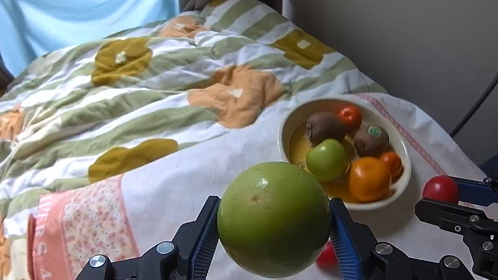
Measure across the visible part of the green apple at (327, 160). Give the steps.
Physical size ≈ 4.8 cm
Opposite edges: (317, 145), (339, 177)
Apparent size = √((339 − 317)² + (177 − 145)²) = 39 px
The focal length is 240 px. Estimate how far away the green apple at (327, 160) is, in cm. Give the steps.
Distance = focal length × physical size / apparent size = 240 × 4.8 / 39 = 29.5 cm
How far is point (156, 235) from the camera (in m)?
0.243
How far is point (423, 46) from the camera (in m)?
0.728
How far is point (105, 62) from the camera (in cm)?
68.6
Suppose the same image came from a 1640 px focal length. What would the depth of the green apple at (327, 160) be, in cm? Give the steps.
Distance = focal length × physical size / apparent size = 1640 × 4.8 / 39 = 201.8 cm
